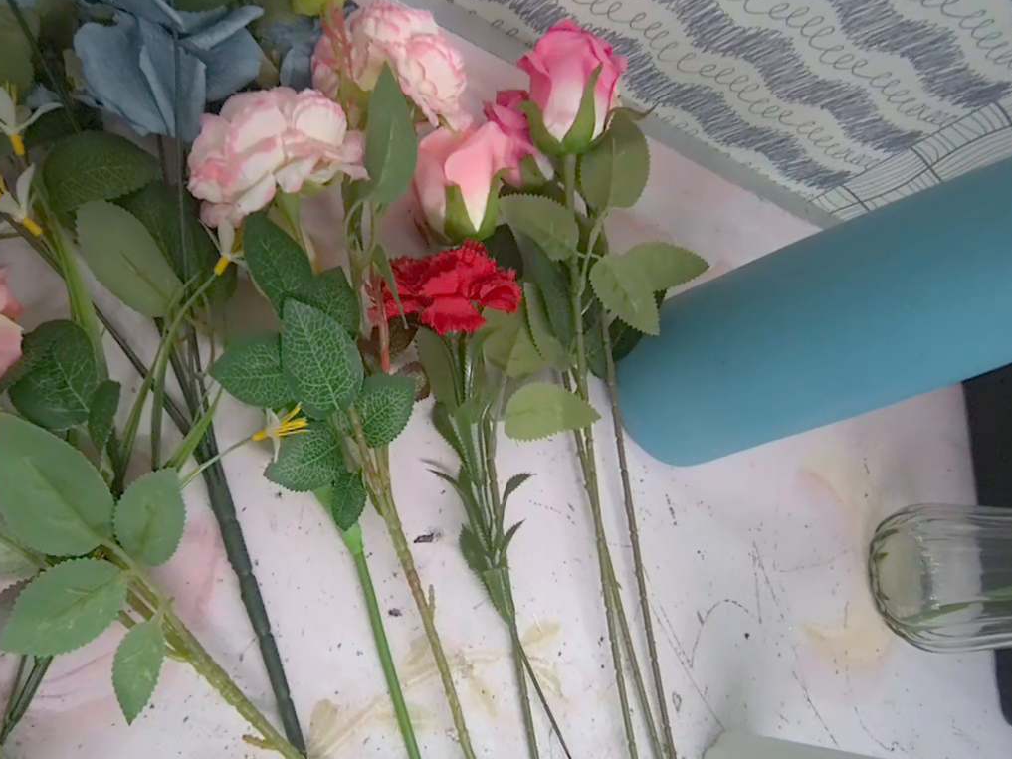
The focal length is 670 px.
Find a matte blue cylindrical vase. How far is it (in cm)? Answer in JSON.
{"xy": [927, 292], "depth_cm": 27.0}
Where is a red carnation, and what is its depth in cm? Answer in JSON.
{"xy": [457, 284], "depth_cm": 31.0}
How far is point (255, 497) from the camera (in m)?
0.310
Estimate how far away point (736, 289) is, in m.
0.348
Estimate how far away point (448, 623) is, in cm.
34.6
